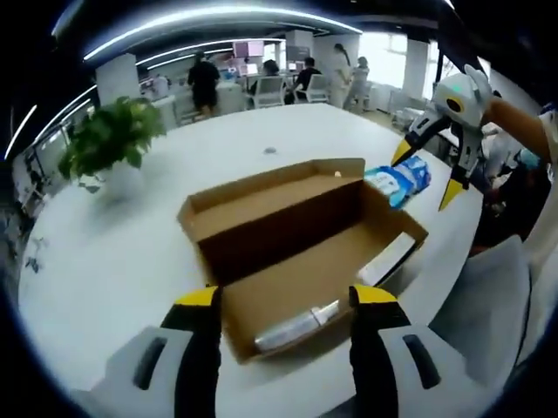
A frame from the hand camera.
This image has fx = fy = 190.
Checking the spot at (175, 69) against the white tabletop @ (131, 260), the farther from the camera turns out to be the spot at (175, 69).
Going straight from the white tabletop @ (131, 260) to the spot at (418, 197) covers 0.703 meters.
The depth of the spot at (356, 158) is 0.323 meters.
